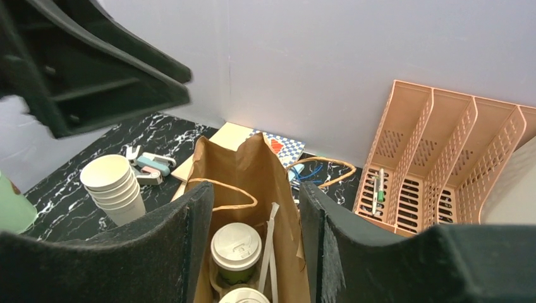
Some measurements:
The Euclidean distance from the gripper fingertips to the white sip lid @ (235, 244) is 35.3 cm.
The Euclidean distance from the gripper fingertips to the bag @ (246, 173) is 28.3 cm.
